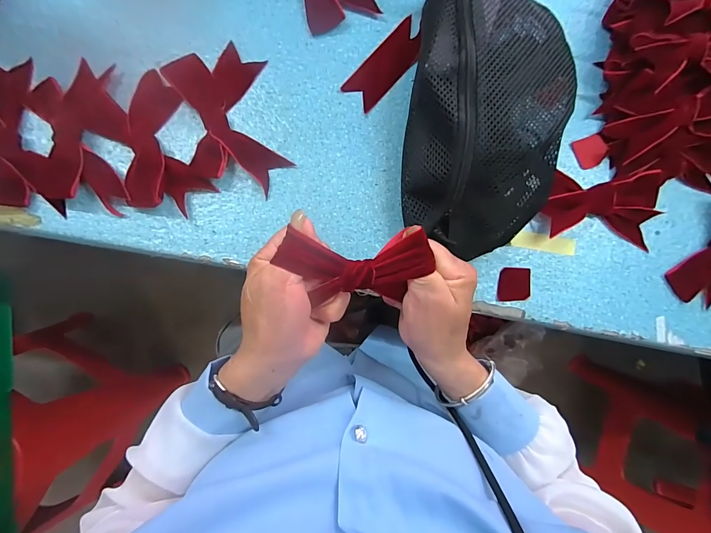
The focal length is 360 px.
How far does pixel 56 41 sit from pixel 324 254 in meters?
0.354

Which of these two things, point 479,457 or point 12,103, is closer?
point 479,457

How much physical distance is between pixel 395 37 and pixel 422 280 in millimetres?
278

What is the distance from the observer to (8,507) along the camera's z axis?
0.523 metres

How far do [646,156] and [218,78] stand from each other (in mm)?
452

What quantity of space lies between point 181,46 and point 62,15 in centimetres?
11.5

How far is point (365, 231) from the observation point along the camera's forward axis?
1.198 feet

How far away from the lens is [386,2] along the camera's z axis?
15.19 inches

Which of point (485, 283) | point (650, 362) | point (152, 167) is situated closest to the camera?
point (152, 167)

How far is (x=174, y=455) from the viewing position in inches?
10.69

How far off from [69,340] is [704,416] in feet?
4.426

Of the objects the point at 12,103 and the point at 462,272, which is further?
the point at 12,103

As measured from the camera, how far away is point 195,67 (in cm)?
35.0

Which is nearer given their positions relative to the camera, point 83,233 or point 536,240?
point 83,233

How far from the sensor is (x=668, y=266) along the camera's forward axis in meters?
0.390

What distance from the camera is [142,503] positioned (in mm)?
266

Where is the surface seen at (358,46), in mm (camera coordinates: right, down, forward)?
(4, -231, 379)

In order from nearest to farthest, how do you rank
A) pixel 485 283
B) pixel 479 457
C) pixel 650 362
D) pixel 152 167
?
1. pixel 479 457
2. pixel 152 167
3. pixel 485 283
4. pixel 650 362

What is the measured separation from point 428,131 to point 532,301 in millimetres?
203

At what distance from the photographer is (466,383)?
297 mm

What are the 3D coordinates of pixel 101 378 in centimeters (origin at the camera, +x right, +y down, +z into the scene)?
(-57.2, 25.2, 81.6)

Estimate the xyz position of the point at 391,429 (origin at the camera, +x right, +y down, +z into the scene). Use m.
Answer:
(0.027, 0.124, 0.275)

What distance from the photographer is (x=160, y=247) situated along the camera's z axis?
0.346m
